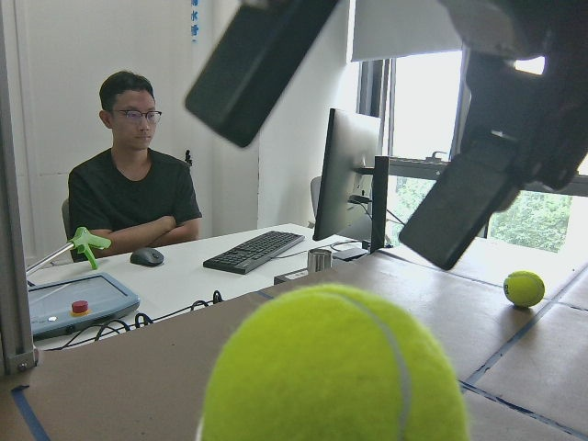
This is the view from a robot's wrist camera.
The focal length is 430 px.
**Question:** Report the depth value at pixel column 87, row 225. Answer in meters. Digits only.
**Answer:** 1.499

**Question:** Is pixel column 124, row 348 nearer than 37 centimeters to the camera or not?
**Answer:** No

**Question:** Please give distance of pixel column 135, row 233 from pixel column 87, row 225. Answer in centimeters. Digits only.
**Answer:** 16.3

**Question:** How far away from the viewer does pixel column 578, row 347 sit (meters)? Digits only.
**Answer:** 0.632

